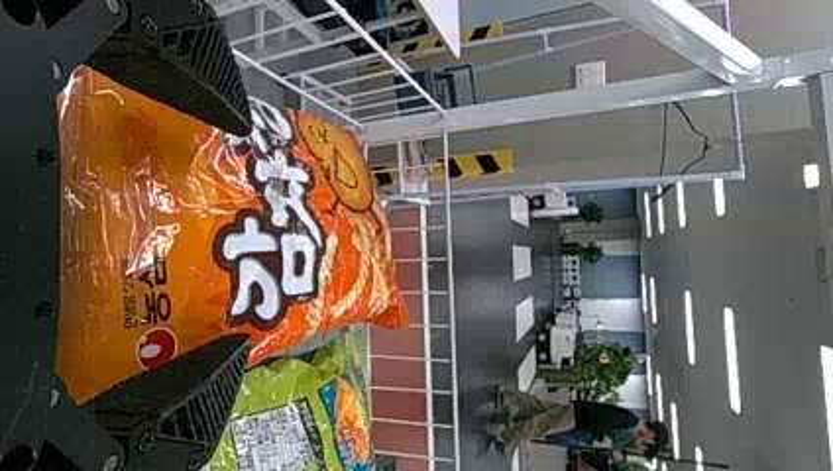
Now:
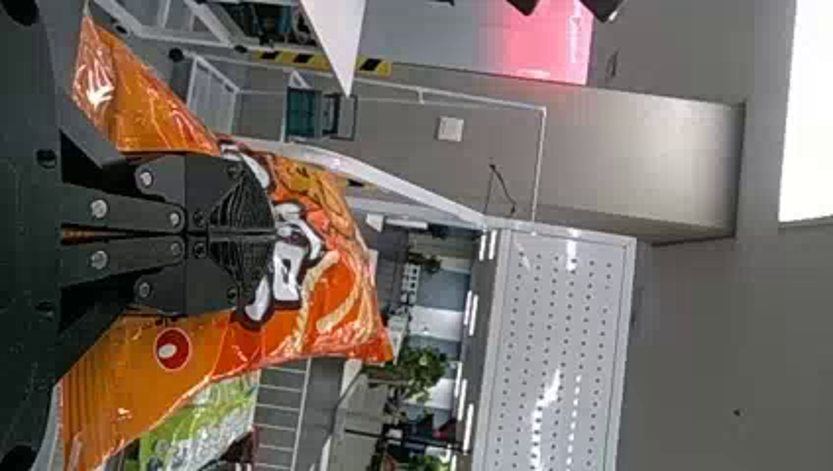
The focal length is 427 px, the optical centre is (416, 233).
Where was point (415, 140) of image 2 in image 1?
hidden
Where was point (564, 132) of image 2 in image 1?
[757, 31]
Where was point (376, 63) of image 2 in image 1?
[486, 30]
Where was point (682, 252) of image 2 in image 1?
out of view
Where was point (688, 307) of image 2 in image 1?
out of view
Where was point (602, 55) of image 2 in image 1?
out of view
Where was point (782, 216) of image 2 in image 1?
out of view
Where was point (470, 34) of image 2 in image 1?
out of view
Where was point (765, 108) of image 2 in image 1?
out of view
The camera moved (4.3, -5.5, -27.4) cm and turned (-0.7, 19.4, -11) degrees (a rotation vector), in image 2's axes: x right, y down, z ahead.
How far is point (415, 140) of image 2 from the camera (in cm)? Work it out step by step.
In image 1: hidden, so can't triangulate
Depth by eye ≈ 230.8 cm
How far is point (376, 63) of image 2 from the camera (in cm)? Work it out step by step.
In image 1: (486, 30)
Lens distortion: small
Without the rotation = (486, 30) rotated by (0.7, -19.4, 11) degrees = (379, 29)
Shift in y = 29 - 63 = -34 px
Pixels from centre = 29 - 233 = -204 px
Depth = (focal length × move down - pixels from centre × move ahead) / shift = (427 × (-5.5) - (-204) × (-27.4)) / (-34) = (-2348.5 - 5589.6) / (-34) = -7938.1 / (-34) = 233.5 cm
